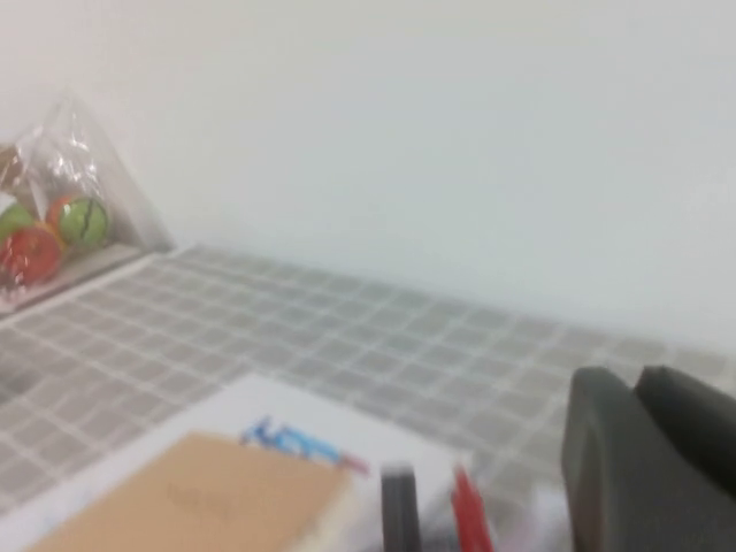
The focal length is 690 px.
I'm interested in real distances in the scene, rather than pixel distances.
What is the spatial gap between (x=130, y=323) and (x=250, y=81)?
0.895 feet

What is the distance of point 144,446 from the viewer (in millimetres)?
497

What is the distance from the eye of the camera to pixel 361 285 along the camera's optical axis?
71.1cm

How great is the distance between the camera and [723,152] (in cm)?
44.9

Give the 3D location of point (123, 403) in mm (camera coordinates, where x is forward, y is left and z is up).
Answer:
(563, 189, -96)

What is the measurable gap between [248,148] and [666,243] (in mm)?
416

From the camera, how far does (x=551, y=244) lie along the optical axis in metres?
0.559

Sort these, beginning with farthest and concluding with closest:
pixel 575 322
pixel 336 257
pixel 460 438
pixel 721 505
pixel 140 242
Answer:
pixel 140 242
pixel 336 257
pixel 575 322
pixel 460 438
pixel 721 505

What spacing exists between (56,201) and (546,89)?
67.5 cm

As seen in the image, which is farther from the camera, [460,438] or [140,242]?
[140,242]

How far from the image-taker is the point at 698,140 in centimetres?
45.5

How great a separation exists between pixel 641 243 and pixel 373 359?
0.224m

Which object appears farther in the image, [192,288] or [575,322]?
[192,288]

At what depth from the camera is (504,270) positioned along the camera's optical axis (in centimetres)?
59.8

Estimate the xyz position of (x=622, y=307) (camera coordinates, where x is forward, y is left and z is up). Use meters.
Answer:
(0.548, -0.207, -0.019)

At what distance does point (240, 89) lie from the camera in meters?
0.689

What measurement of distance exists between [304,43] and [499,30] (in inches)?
7.45

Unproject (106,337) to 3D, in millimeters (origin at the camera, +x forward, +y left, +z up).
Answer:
(689, 249, -53)

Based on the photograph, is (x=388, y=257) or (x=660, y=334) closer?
(x=660, y=334)

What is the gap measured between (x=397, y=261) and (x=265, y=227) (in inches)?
6.96

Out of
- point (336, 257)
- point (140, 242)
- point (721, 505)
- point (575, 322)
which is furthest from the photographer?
point (140, 242)

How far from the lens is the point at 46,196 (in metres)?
0.943

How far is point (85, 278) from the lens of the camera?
856mm
